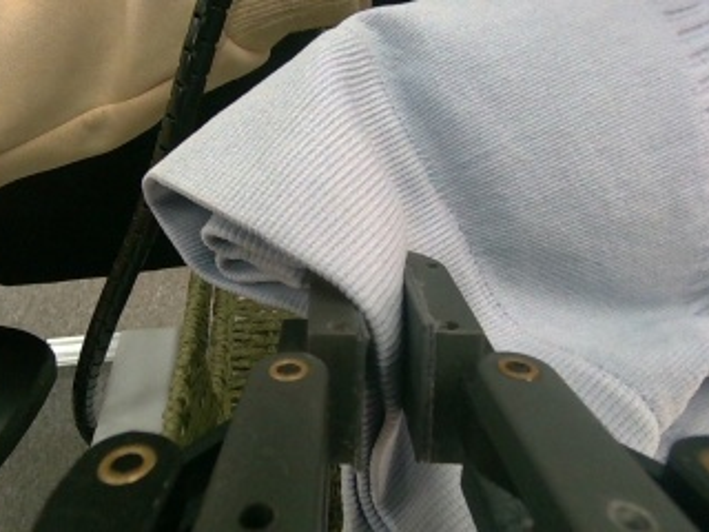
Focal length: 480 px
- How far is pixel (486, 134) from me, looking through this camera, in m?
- 0.119 m
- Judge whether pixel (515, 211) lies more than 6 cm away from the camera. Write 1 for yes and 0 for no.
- 1
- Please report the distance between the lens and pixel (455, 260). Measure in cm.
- 12.6 cm
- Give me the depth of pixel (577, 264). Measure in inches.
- 5.3 in
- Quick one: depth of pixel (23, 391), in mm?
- 249 mm
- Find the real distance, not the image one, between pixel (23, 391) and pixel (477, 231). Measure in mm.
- 254 mm
